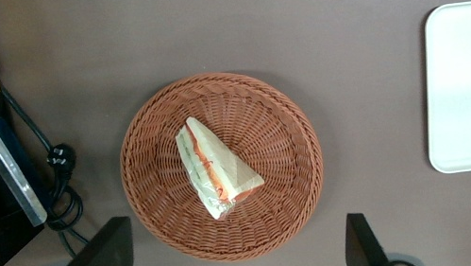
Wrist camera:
Looking at the round reddish-brown basket at (253,117), you'd find the gripper off to the right in this shot.
As seen in the photo, from the sandwich the gripper is off to the right.
Along the image's vertical axis, the sandwich is displaced from the round reddish-brown basket at (253,117) in this direction: down.
